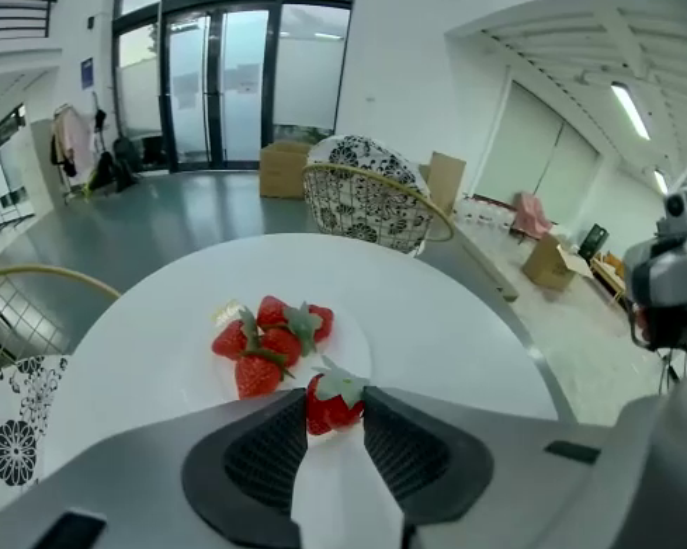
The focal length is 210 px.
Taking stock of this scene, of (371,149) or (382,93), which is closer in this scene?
(371,149)

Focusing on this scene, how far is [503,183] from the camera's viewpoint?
3.25m

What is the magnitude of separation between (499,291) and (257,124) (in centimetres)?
355.9

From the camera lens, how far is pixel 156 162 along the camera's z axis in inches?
100.60

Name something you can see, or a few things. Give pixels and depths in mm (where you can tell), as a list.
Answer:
- white plate (353, 340): 186 mm
- red strawberry (333, 403)

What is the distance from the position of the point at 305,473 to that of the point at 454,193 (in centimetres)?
378.5

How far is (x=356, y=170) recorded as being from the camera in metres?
0.46

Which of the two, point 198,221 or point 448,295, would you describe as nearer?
point 448,295

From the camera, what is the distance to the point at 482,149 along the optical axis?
9.215ft

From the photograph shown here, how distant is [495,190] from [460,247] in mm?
2235

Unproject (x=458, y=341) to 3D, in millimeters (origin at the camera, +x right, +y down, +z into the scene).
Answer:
(125, 71, 208)

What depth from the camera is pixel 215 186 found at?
2449 millimetres

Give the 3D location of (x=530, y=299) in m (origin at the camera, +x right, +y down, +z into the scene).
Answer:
(2.123, 0.256, 1.980)

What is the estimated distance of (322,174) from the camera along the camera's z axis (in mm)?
536

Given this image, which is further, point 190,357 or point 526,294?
point 526,294

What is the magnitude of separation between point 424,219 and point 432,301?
1.047 ft

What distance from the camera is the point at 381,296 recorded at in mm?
246

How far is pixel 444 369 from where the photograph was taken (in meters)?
0.18
